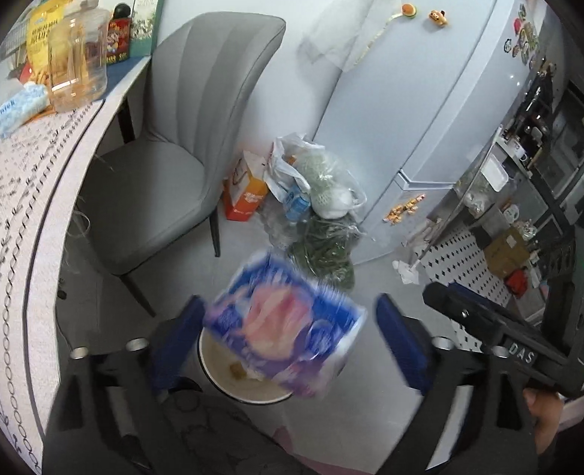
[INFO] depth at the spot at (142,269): 80 cm.
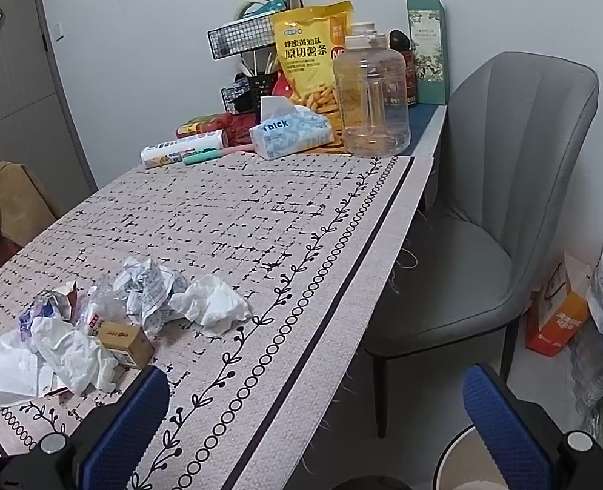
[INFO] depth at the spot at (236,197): 57 cm.
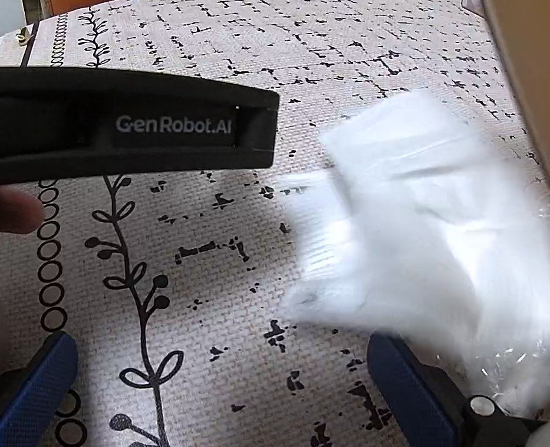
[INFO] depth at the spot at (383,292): 13 cm.
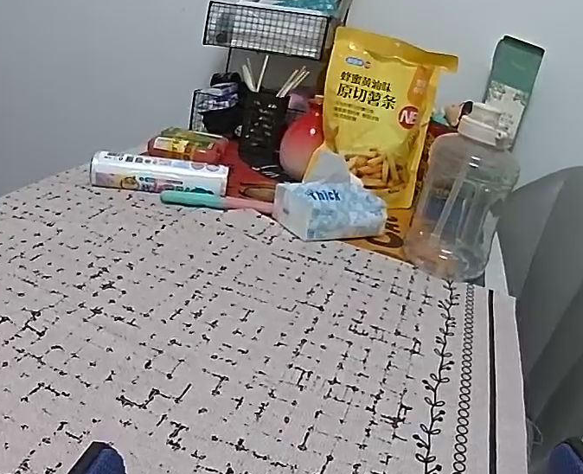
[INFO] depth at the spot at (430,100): 84 cm.
